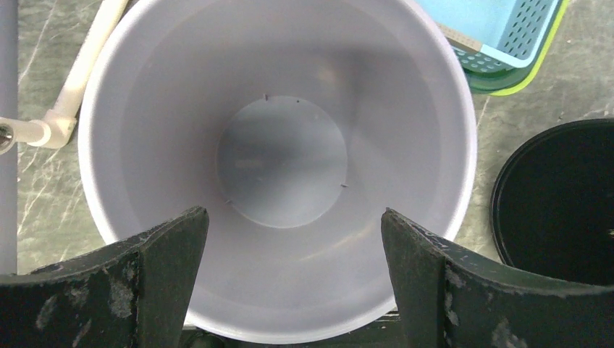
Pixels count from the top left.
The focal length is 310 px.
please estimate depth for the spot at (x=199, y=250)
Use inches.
roughly 5.4 in

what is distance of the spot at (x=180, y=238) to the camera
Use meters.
roughly 0.117 m

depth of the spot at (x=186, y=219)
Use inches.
roughly 4.8 in

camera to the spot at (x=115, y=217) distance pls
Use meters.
roughly 0.188 m

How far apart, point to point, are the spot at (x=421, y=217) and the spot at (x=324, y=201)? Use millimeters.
roughly 245 mm

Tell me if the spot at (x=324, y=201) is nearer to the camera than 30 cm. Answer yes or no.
no

